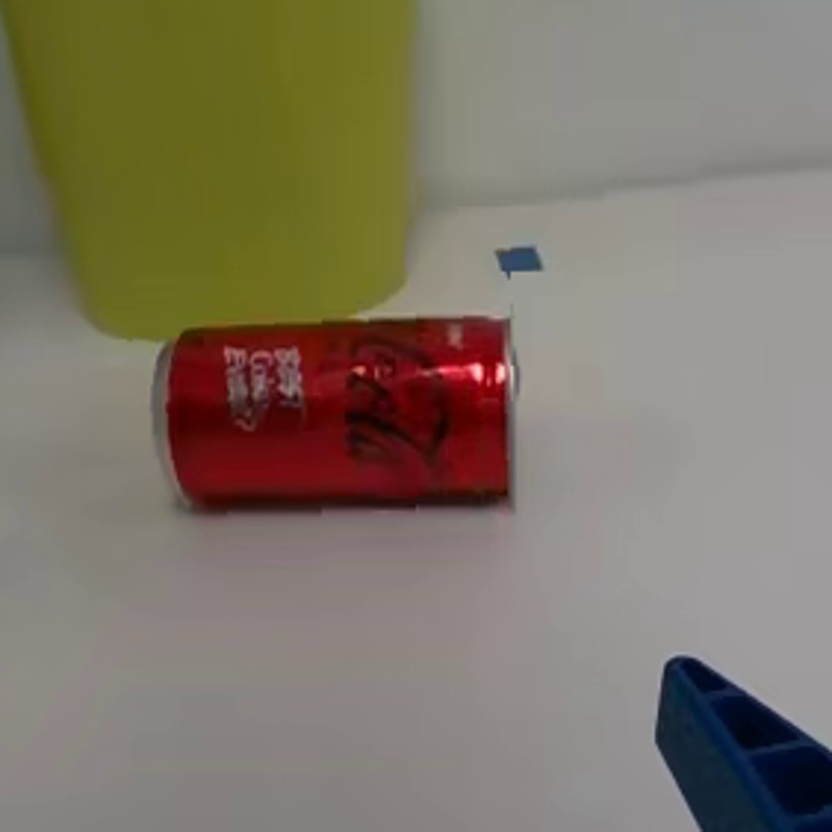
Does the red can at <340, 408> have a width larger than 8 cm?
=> No.
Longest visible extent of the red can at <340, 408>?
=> Roughly 10.2 cm.
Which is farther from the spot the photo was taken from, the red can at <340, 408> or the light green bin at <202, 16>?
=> The light green bin.
